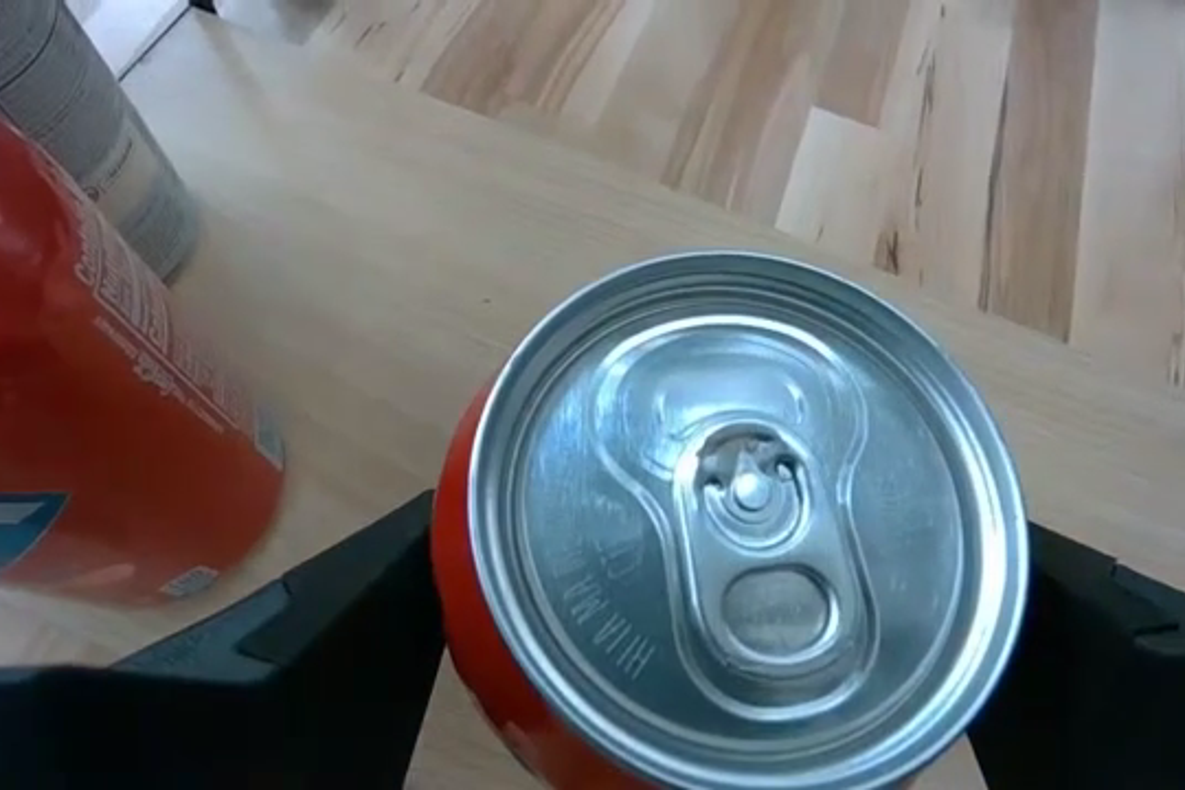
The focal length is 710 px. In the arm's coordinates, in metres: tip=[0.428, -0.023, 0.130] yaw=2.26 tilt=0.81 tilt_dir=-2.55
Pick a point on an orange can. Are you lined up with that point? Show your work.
Orange can: pixel (729, 527)
Spot straight below the gripper: (669, 524)
Error right in the picture ≈ 0.000 m
Error up in the picture ≈ -0.010 m
Picture right, in the arm's axes = (cos(yaw), sin(yaw)) = (cos(2.26), sin(2.26)) = (-0.636, 0.772)
Picture up, in the arm's axes = (-sin(yaw), cos(yaw)) = (-0.772, -0.636)
Move = error right · picture right + error up · picture up = 0.000 · (-0.636, 0.772) + (-0.010) · (-0.772, -0.636) = (0.008, 0.006) m
New position = tip + move = (0.428, -0.023) + (0.008, 0.006) = (0.436, -0.017) m
Distance to move = √(0.008² + 0.006²) = 0.010 m
Lined up (within 0.02 m)? 0.010 < 0.02, so yes
